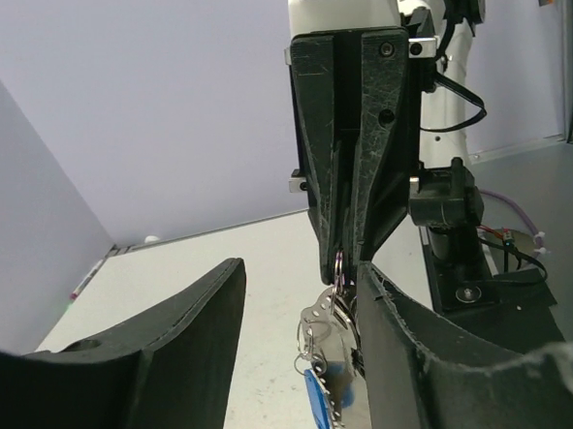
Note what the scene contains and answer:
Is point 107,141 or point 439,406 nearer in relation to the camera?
point 439,406

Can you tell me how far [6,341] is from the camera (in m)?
0.78

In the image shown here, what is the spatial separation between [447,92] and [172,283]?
58.6 centimetres

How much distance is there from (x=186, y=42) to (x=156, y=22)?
61mm

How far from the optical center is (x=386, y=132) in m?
0.20

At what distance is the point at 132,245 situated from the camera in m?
1.05

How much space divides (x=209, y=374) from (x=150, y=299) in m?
0.73

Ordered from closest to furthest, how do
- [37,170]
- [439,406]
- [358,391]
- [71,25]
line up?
[439,406], [358,391], [71,25], [37,170]

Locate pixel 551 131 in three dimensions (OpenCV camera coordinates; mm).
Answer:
(491, -155, 744)

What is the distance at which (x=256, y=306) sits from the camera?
0.66 metres

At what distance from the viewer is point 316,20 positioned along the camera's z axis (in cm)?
21.0

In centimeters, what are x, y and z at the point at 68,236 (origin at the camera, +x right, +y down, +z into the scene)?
(-48.5, 5.0, 96.4)

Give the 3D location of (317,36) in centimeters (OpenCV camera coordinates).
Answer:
(1.6, -8.9, 20.9)

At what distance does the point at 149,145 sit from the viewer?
3.005ft

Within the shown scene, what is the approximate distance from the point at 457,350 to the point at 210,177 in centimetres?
89.0

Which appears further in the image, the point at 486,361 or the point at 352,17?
the point at 352,17

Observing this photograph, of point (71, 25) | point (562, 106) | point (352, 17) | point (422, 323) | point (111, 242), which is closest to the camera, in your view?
point (422, 323)

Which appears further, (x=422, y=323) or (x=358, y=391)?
(x=358, y=391)

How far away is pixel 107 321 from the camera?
777mm

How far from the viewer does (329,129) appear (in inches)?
8.19

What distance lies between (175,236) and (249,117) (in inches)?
14.66

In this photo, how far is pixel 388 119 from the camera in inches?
8.02

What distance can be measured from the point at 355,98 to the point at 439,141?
0.30 meters
